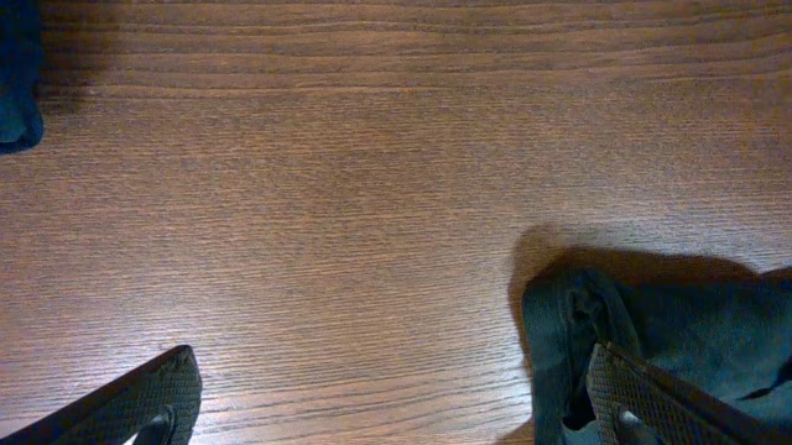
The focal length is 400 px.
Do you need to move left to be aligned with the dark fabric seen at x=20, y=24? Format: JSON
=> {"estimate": true}
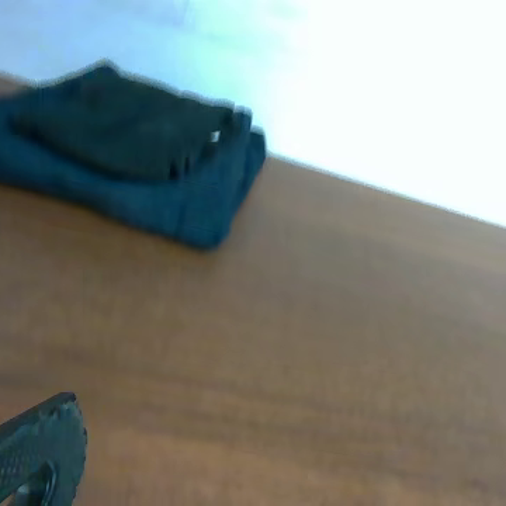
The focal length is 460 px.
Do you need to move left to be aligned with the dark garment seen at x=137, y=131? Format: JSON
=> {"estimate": true}
